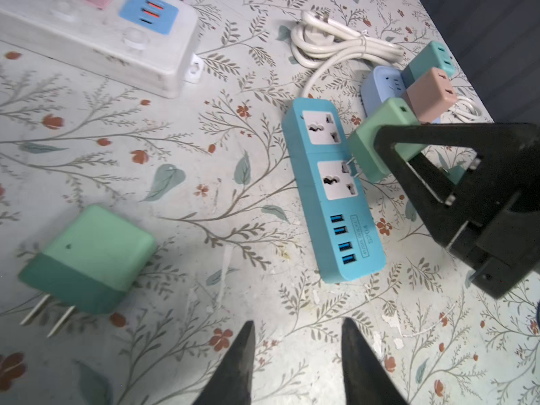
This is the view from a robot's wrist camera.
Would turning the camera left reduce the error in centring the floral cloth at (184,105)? Yes
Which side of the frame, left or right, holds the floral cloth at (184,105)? Left
